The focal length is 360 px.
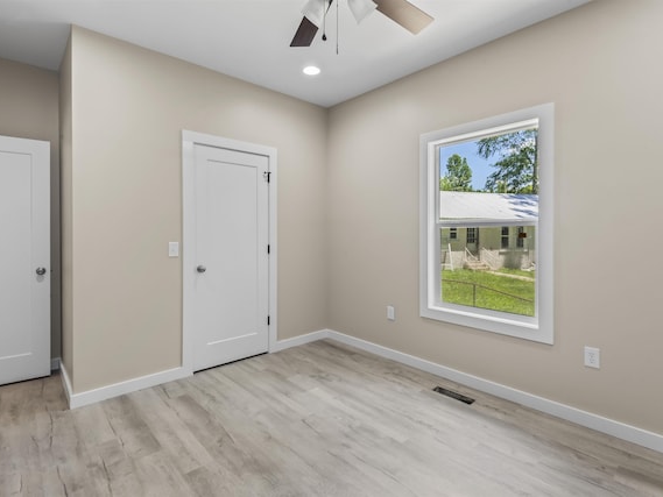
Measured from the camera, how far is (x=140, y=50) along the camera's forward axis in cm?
289

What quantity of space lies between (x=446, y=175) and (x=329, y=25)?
158 cm

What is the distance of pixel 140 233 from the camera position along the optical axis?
114 inches

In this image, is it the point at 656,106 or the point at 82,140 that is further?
the point at 82,140

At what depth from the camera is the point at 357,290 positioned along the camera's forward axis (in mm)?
3992

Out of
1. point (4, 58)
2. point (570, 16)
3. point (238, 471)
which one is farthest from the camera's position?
point (4, 58)

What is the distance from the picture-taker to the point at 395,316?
359cm

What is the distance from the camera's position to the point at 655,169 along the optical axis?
83.5 inches

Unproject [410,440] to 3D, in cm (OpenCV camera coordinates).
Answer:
(49, 118, 222)

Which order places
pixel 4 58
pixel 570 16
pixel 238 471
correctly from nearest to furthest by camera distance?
1. pixel 238 471
2. pixel 570 16
3. pixel 4 58

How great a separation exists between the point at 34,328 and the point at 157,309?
1113 mm

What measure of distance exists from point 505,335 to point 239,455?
81.3 inches

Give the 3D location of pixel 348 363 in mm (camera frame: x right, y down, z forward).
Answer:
(168, 1117, 3498)

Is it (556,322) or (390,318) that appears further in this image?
(390,318)

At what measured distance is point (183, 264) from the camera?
10.3ft

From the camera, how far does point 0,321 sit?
2.94 metres

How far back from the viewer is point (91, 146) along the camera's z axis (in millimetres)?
2655

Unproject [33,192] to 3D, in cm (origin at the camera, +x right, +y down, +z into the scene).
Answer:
(-255, -48, 306)

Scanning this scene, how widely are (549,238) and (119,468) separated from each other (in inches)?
118

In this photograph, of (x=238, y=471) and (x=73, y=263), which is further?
(x=73, y=263)

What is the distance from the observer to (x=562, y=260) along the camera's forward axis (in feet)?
8.15

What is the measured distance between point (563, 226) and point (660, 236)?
49cm

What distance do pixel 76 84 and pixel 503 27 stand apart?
3.12 meters
